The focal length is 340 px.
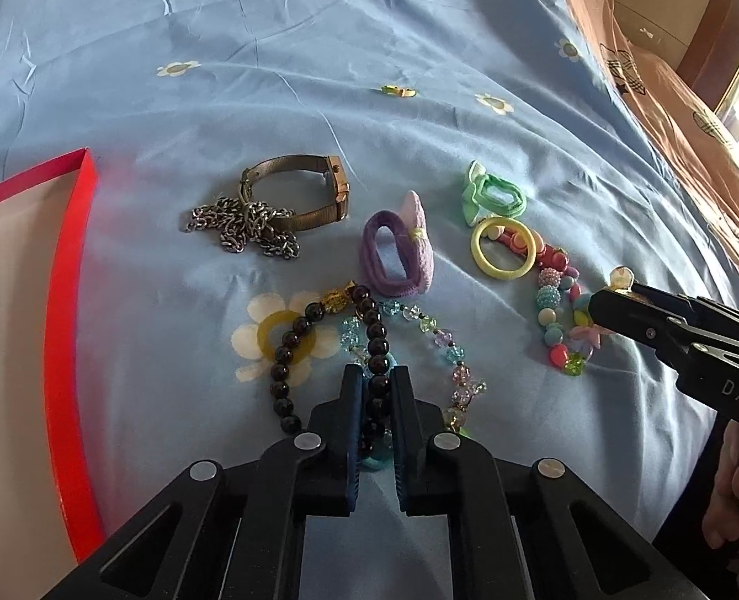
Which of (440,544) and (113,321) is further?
(113,321)

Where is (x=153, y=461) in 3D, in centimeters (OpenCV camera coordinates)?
(-8.1, 6.2, 9.9)

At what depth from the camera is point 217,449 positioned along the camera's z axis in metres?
0.11

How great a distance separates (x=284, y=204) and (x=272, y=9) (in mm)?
324

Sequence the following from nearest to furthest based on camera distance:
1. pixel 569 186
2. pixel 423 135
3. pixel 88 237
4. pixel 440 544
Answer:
pixel 440 544 → pixel 88 237 → pixel 423 135 → pixel 569 186

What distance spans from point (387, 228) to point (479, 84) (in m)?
0.31

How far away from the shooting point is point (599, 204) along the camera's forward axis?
235 mm

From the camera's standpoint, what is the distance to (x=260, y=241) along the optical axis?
6.50 inches

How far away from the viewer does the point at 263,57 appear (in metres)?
0.27

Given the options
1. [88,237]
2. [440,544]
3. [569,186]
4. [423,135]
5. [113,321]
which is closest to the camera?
[440,544]

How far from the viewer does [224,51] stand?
0.27 m

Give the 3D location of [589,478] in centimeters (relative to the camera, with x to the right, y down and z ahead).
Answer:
(9.7, 8.0, 11.2)

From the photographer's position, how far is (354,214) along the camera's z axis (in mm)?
184

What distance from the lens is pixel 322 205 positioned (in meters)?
0.18

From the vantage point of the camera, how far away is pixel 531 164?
0.794 feet

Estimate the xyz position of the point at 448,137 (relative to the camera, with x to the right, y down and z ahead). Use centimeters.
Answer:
(5.9, -12.1, 22.7)

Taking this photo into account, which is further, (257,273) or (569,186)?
(569,186)

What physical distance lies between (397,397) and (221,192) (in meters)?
0.15

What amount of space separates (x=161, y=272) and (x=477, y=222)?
0.570ft

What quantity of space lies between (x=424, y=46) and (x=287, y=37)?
18.3 cm

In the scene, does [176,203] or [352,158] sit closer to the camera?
[176,203]

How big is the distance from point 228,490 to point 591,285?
21.4 cm

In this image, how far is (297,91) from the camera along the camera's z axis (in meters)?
0.23
